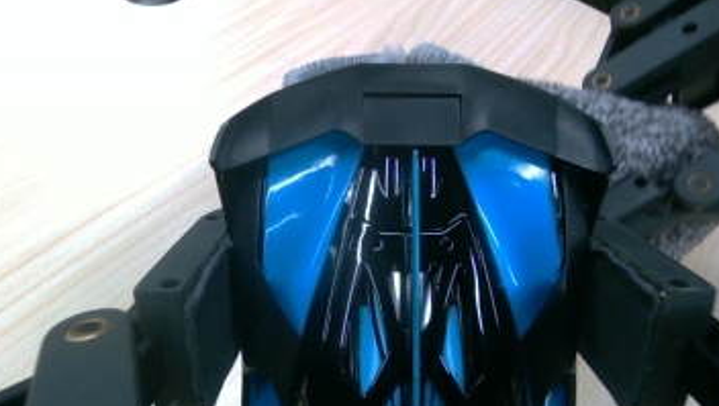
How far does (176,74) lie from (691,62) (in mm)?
255

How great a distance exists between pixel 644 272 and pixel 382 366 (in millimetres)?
44

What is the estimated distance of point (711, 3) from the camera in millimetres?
118

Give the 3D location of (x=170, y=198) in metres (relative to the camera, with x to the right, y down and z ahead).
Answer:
(-0.095, -0.002, 0.221)

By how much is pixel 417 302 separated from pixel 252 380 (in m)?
0.033

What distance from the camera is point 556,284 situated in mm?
76

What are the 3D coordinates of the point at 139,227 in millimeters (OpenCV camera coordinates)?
(-105, 12, 210)

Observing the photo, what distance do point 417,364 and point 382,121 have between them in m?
0.043

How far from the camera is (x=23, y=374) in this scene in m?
0.169

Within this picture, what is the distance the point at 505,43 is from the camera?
0.331m

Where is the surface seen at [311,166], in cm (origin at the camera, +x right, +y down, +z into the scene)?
(-0.9, -0.7, 7.9)

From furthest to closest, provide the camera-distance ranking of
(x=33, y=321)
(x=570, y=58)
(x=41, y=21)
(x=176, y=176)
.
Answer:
(x=570, y=58) → (x=41, y=21) → (x=176, y=176) → (x=33, y=321)

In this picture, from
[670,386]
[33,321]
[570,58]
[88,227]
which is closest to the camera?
[670,386]

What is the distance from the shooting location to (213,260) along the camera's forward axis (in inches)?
3.00

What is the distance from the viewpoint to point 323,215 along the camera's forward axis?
79 mm

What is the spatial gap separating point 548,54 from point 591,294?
30.1cm

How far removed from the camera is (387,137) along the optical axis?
0.256 feet

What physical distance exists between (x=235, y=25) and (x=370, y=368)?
0.286m

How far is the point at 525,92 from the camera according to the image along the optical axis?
76 mm

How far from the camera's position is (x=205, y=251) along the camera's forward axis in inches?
3.01

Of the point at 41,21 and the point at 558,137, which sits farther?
the point at 41,21

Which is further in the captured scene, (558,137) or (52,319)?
(52,319)
